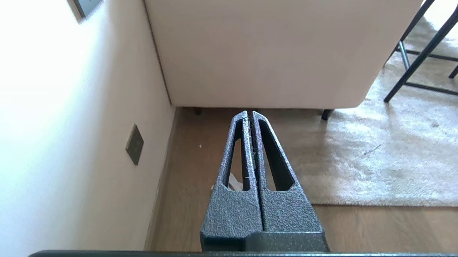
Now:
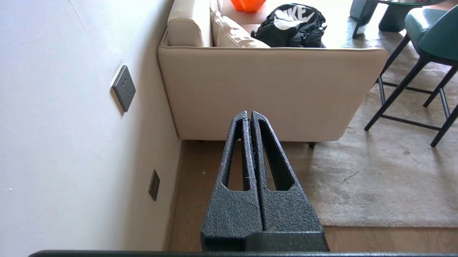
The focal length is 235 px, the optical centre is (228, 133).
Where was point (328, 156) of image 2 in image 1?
[344, 129]
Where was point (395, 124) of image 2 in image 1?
[418, 96]
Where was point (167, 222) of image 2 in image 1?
[156, 198]
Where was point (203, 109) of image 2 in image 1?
[199, 62]
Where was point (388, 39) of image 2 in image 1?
hidden
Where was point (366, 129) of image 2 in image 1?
[386, 101]
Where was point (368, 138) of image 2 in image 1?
[389, 110]
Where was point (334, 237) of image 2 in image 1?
[357, 218]
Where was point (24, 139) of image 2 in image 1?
out of view
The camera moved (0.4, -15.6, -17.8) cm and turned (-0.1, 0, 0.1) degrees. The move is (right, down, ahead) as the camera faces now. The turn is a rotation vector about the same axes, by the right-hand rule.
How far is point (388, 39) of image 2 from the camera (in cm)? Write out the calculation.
Same point in image 1: hidden, so can't triangulate
Depth by eye ~ 218.6 cm
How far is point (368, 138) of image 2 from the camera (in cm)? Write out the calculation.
Same point in image 1: (389, 110)
Lens distortion: small
Corrected for the turn = (389, 110) rotated by (0.1, 0, -0.1) degrees = (389, 109)
Parallax in y = 109 - 138 = -29 px
Pixels from centre = 109 - 133 = -24 px
Depth = (focal length * move down - pixels from centre * move ahead) / parallax = (235 * (-15.6) - (-24) * (-17.8)) / (-29) = (-3666 - 427.2) / (-29) = -4093.2 / (-29) = 141.1 cm
